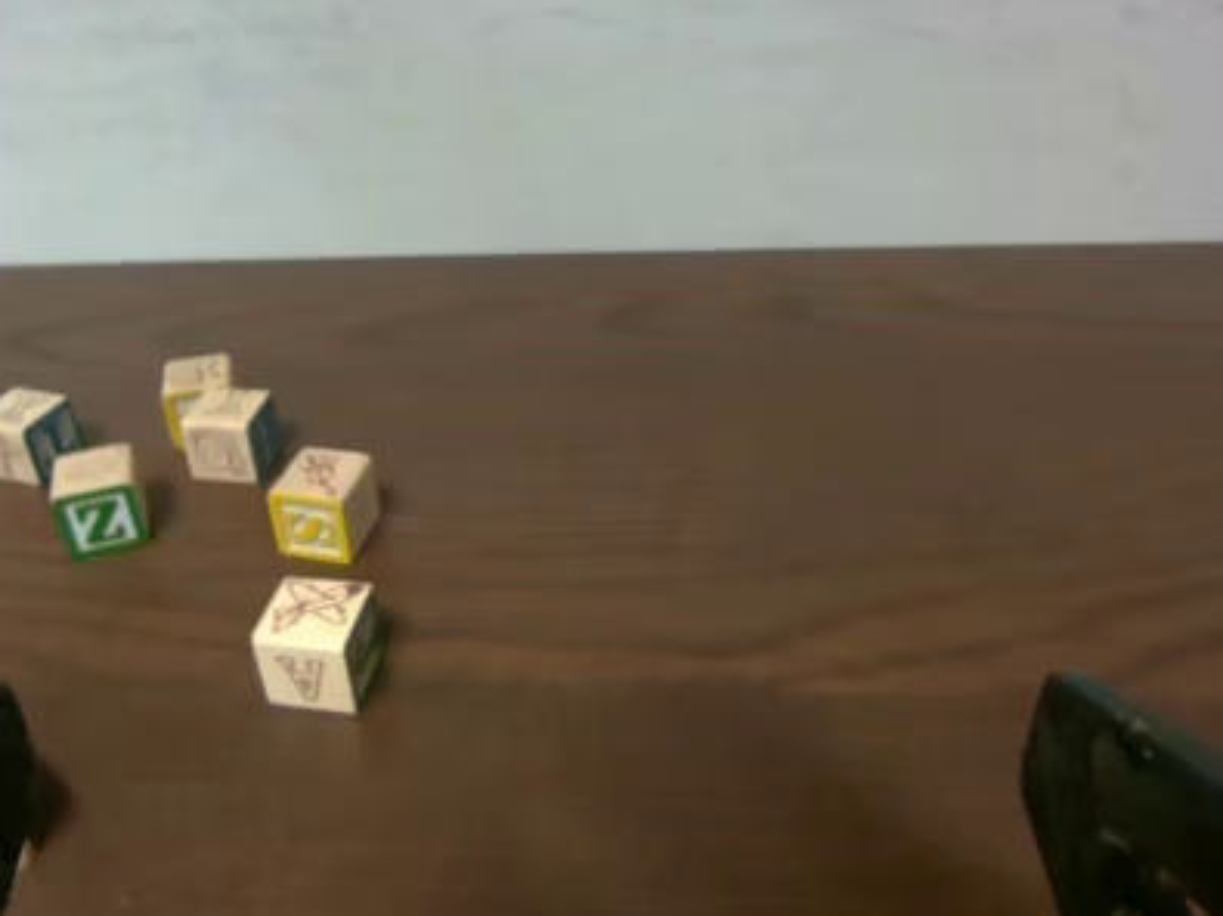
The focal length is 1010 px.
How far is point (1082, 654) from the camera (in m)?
0.32
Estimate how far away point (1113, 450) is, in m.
0.41
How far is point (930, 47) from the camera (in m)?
0.53
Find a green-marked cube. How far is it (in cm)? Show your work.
Pixel: (94, 490)
Opposite edges: (85, 452), (108, 552)
Apparent span = sqrt((108 - 85)^2 + (552 - 452)^2) = 103 px
Actual span: about 3.9 cm
Depth = focal length * actual span / apparent span = 1010 * 3.9 / 103 = 38.2 cm
